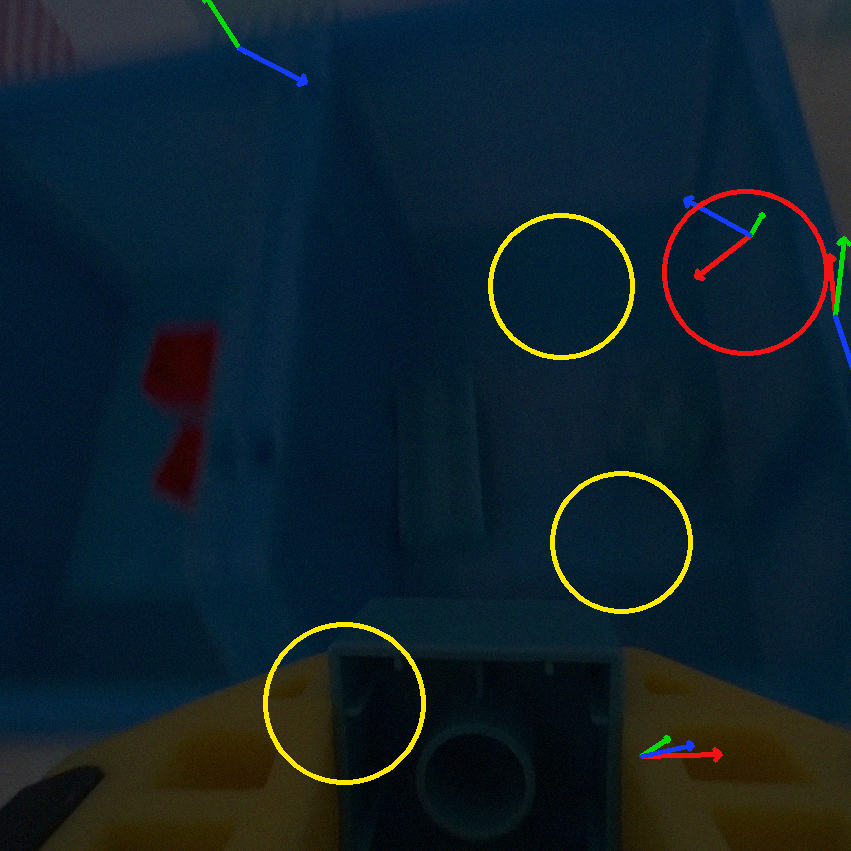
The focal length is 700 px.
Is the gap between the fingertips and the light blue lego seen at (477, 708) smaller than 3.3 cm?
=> yes
